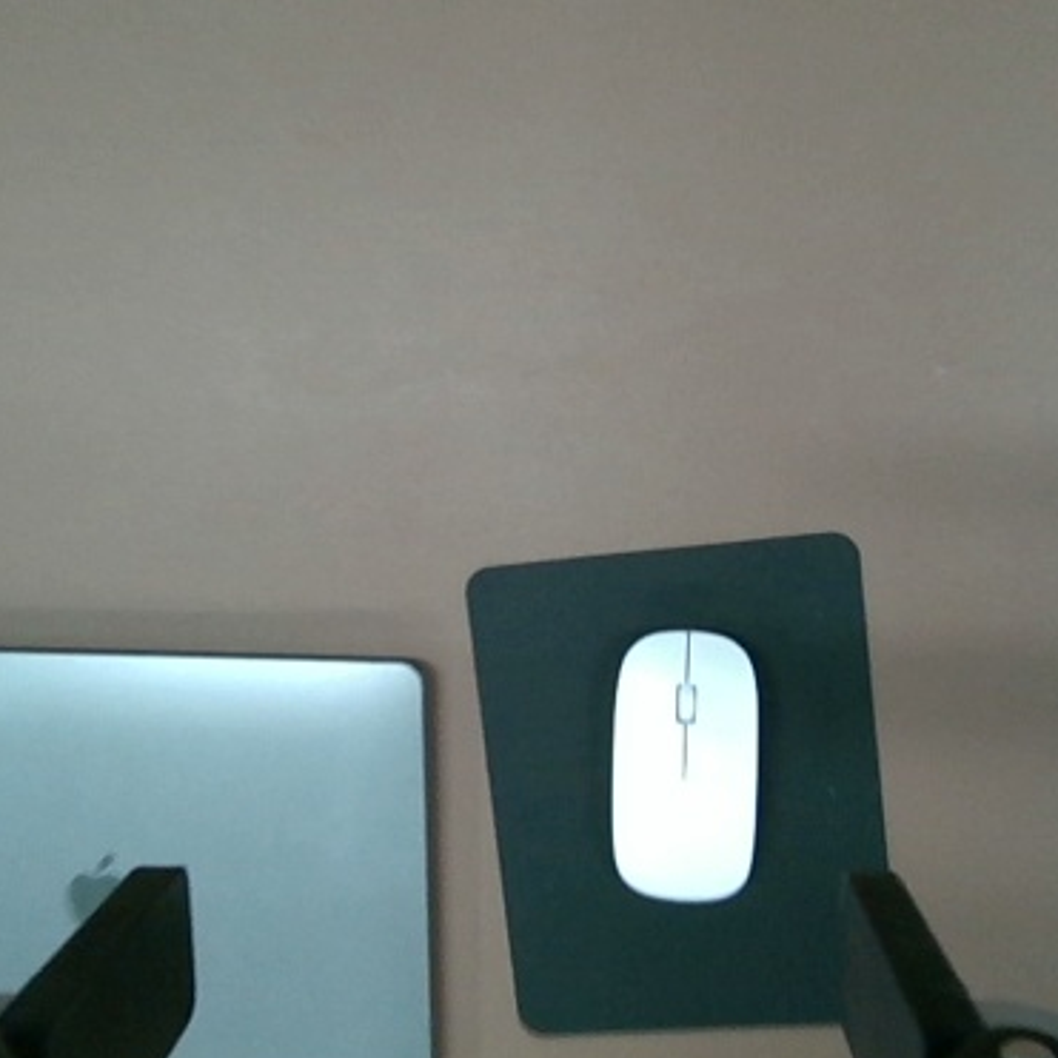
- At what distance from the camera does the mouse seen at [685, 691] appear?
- Estimated at 0.442 m.
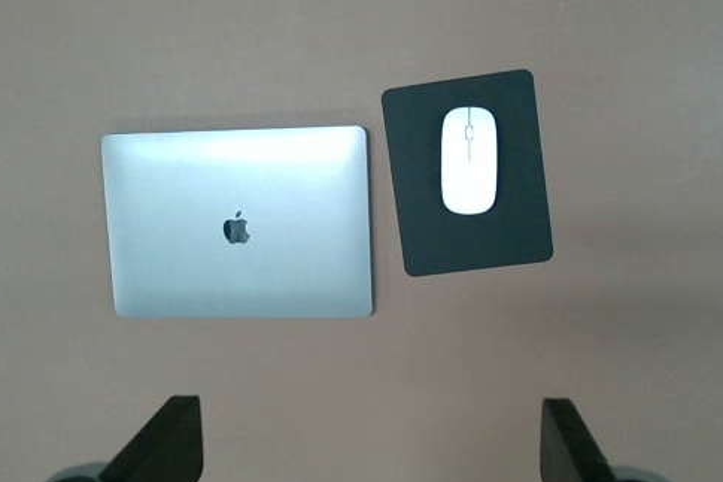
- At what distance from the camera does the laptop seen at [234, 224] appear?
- Estimated at 0.648 m.
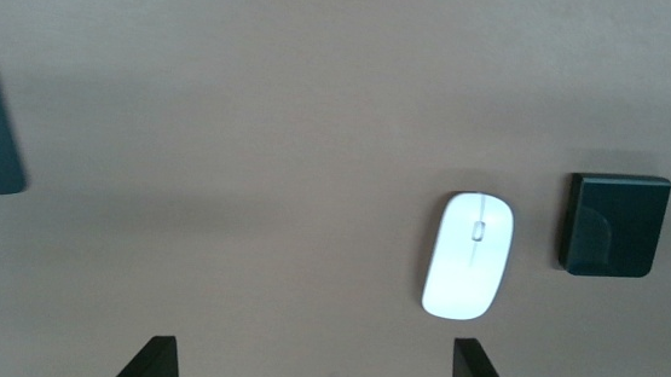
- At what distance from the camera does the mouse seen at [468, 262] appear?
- Estimated at 0.364 m.
